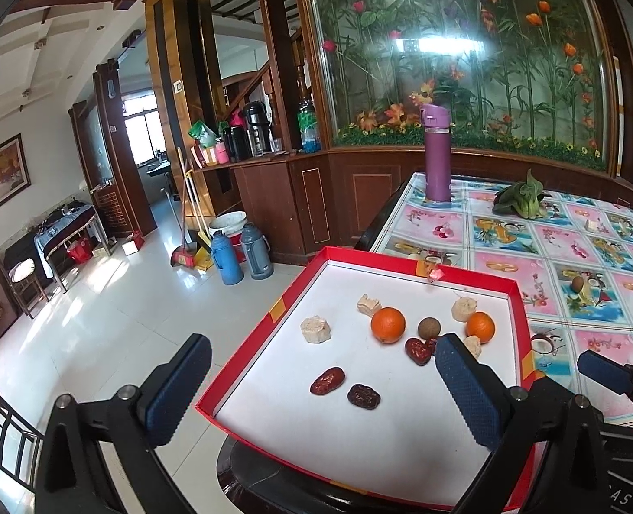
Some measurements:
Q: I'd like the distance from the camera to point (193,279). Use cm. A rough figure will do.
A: Approx. 187 centimetres
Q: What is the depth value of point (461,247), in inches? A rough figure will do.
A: Approx. 15 inches
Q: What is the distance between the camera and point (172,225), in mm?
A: Approx. 3088 millimetres
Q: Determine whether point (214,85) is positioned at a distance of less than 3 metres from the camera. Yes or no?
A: Yes
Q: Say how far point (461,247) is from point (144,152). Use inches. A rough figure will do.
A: Approx. 213 inches
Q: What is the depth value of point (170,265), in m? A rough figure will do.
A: Approx. 2.14 metres
